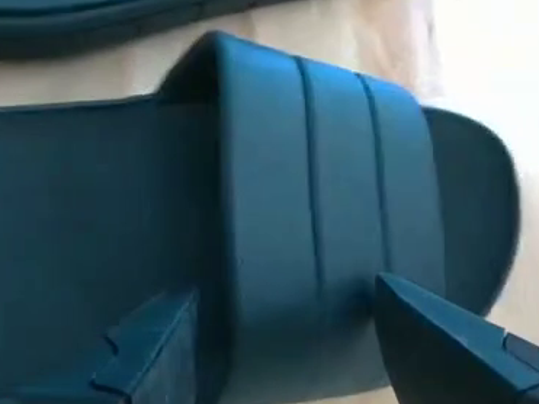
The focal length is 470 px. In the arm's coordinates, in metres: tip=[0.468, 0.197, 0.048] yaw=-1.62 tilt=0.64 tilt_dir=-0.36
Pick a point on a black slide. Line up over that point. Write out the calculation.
Black slide: at (159, 215)
Spot straight below the gripper: (302, 295)
Error right in the image ~ -0.032 m
Error up in the image ~ 0.024 m
Image right, in the arm's axes = (cos(yaw), sin(yaw)) = (cos(-1.62), sin(-1.62)) = (-0.049, -0.999)
Image up, in the arm's axes = (-sin(yaw), cos(yaw)) = (0.999, -0.049)
Move = error right * image right + error up * image up = -0.032 * (-0.049, -0.999) + 0.024 * (0.999, -0.049) = (0.026, 0.031) m
New position = tip + move = (0.468, 0.197) + (0.026, 0.031) = (0.494, 0.228) m
Length of the move = sqrt(0.026**2 + 0.031**2) = 0.040 m
Lined up before moving (within 0.02 m)? 0.040 >= 0.02, so no
